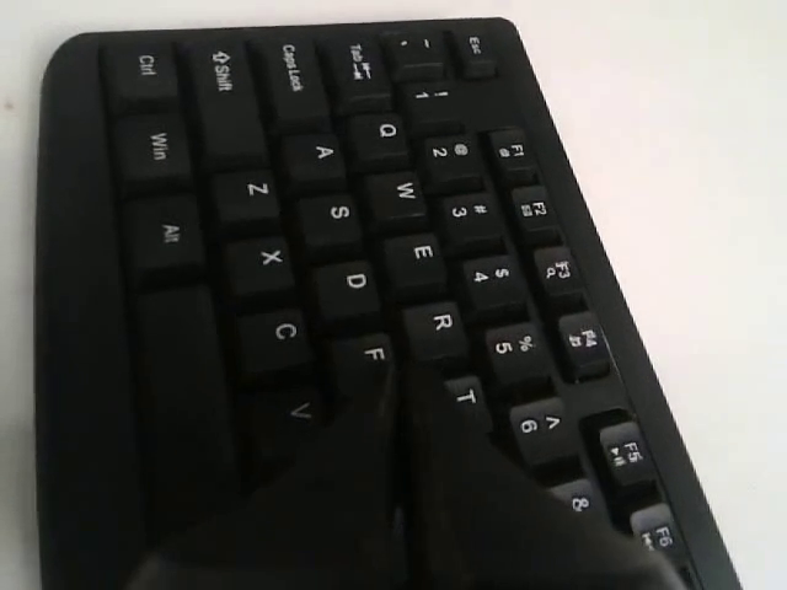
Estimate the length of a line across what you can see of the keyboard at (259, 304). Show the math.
True size: about 14.7 cm
Endpoints: (36, 304), (625, 304)
Size in the image = 625 - 36 = 589 px
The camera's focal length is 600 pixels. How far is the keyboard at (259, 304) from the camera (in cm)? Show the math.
Depth = focal length * true size / size in the image = 600 * 14.7 / 589 = 15.0 cm
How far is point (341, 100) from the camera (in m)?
0.169
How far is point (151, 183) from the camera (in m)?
0.148
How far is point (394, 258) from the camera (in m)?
0.153
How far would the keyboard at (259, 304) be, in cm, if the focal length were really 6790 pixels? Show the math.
Depth = focal length * true size / size in the image = 6790 * 14.7 / 589 = 169.5 cm
